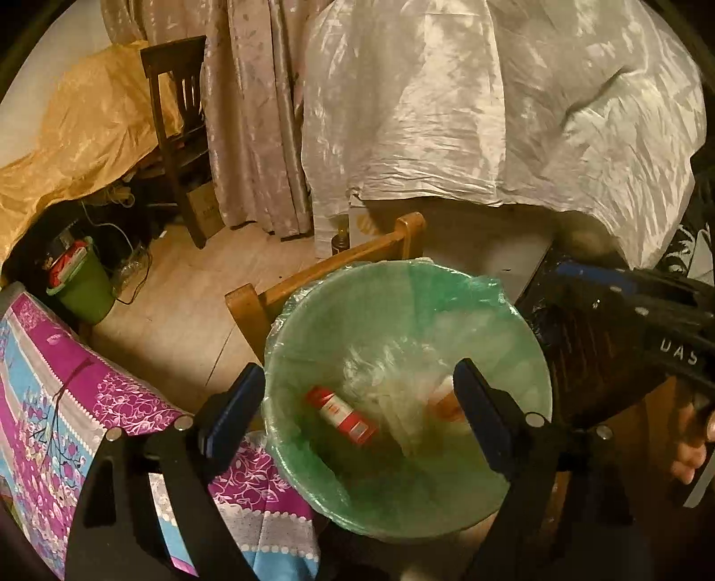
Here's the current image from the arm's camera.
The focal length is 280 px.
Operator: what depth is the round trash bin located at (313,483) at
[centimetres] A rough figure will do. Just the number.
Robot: 15
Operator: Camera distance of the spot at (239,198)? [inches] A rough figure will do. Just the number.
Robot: 43
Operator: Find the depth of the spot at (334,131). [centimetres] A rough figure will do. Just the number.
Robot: 62
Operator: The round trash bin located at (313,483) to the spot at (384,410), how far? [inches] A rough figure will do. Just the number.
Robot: 6
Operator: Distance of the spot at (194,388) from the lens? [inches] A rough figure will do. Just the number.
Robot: 28
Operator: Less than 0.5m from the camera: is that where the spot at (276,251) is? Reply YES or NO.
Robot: NO
